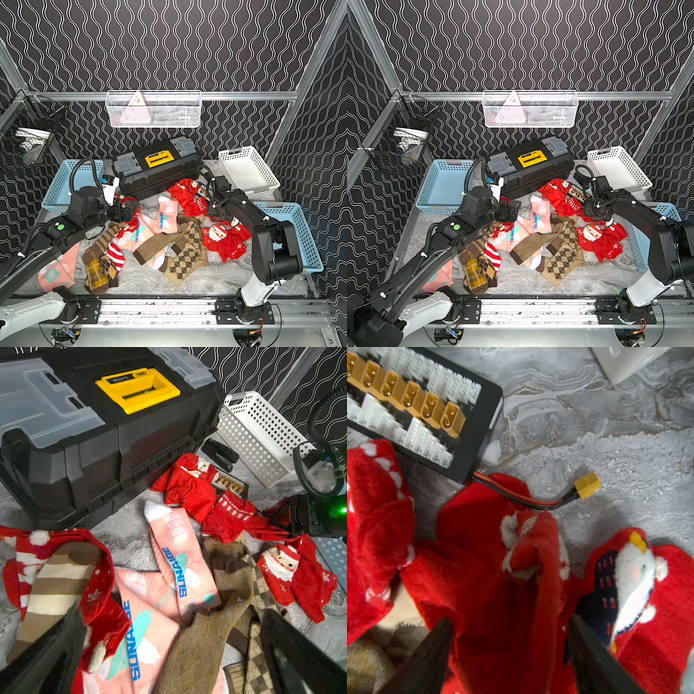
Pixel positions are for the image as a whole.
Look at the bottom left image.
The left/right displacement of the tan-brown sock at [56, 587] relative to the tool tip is 16.0 cm to the left.
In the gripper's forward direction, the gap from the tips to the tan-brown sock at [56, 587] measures 13.0 cm.
